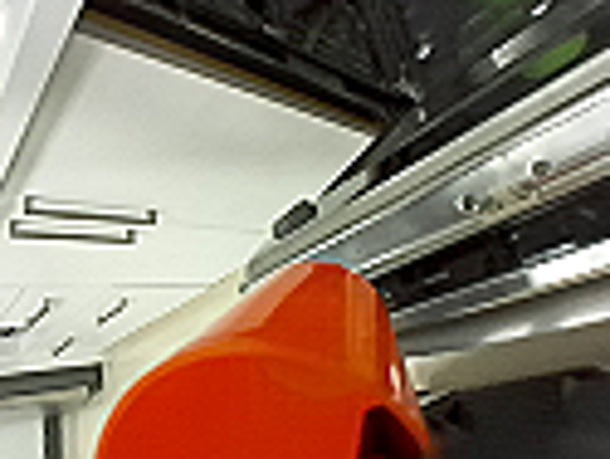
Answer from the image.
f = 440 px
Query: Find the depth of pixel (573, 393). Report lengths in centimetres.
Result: Approximately 55.4 centimetres.
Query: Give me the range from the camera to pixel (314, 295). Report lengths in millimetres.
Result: Approximately 131 millimetres.
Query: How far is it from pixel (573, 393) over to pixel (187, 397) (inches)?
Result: Approximately 24.2 inches.
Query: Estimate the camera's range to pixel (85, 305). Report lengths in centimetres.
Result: Approximately 144.0 centimetres.
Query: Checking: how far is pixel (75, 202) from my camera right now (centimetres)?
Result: Approximately 84.4 centimetres.
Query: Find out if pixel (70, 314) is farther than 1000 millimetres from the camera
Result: Yes.
